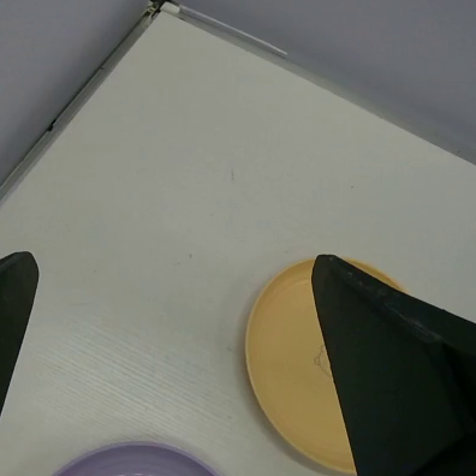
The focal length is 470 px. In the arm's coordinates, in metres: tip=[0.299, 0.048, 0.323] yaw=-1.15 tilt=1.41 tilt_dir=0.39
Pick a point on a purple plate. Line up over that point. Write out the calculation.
Purple plate: at (131, 465)
Where the gripper would land: (121, 401)
Offset right in the picture ≈ 0.012 m
Offset up in the picture ≈ -0.050 m
Picture right, in the arm's axes = (cos(yaw), sin(yaw)) = (cos(-1.15), sin(-1.15)) = (0.408, -0.913)
Picture up, in the arm's axes = (-sin(yaw), cos(yaw)) = (0.913, 0.408)
Move = offset right × picture right + offset up × picture up = 0.012 × (0.408, -0.913) + (-0.050) × (0.913, 0.408) = (-0.041, -0.031) m
Target = tip + move = (0.299, 0.048) + (-0.041, -0.031) = (0.258, 0.017) m
Distance to move = √((-0.041)² + (-0.031)²) = 0.051 m
Already lined up (within 0.02 m)? 0.051 ≥ 0.02, so no
